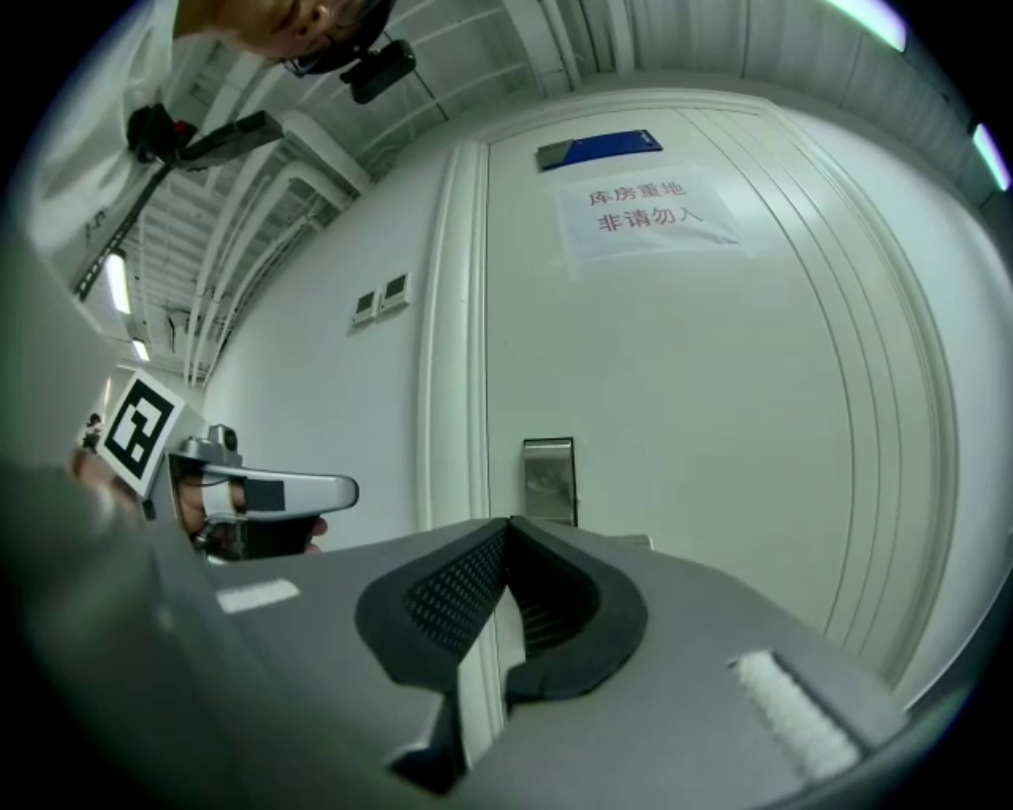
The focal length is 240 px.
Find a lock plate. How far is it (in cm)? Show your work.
Pixel: (550, 480)
Edges: (523, 481), (575, 481)
Size in pixels = 575 - 523 = 52 px
Physical size: about 7.0 cm
Distance from the camera = focal length * physical size / size in pixels = 240 * 7.0 / 52 = 32.3 cm
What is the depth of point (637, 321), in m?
0.297
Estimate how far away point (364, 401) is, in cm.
47.5
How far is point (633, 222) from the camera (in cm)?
31.2
